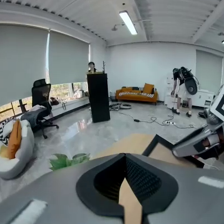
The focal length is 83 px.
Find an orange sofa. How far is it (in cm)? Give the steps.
Pixel: (135, 94)
Edge pixels: (116, 90), (158, 94)
Span in the image = √((158 - 116)² + (94 - 90)²) = 42 px
True span ≈ 172.5 cm
Depth = focal length × true span / span in the image = 83 × 172.5 / 42 = 340.9 cm
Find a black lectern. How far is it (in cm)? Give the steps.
Pixel: (99, 97)
Edge pixels: (96, 72), (101, 121)
Span in the image = √((101 - 96)² + (121 - 72)²) = 49 px
True span ≈ 102.7 cm
Depth = focal length × true span / span in the image = 83 × 102.7 / 49 = 174.0 cm
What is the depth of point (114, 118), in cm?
205.4
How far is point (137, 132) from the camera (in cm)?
148.0
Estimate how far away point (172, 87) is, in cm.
291.8
